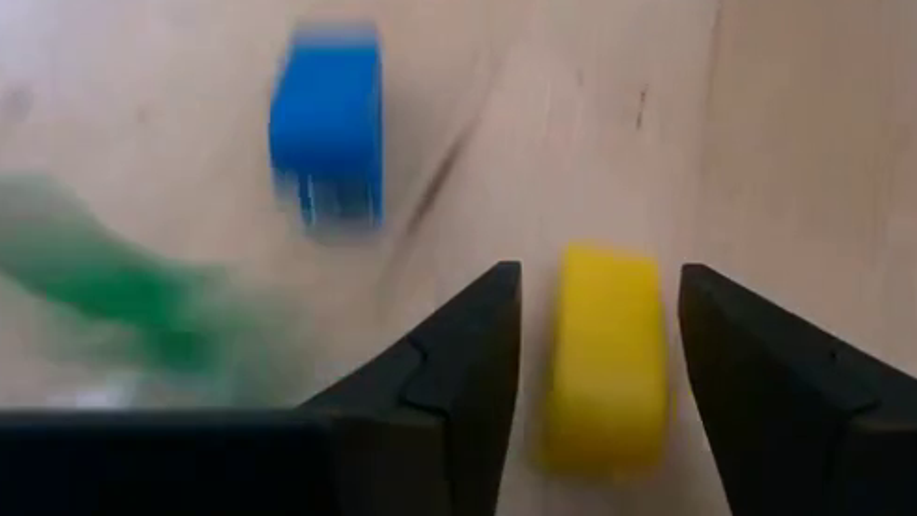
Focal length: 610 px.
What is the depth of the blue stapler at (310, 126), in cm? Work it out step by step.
Real size ≈ 2.0 cm
Edges: (269, 126), (383, 126)
Size in the image = 383 - 269 = 114 px
Depth = focal length * real size / size in the image = 610 * 2.0 / 114 = 10.7 cm
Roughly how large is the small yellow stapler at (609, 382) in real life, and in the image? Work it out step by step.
Real size ≈ 4.0 cm
Edges: (597, 482), (626, 251)
Size in the image = sqrt((626 - 597)^2 + (482 - 251)^2) = 233 px
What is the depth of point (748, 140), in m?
0.143
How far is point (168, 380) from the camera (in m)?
0.105
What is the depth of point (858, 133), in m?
0.148
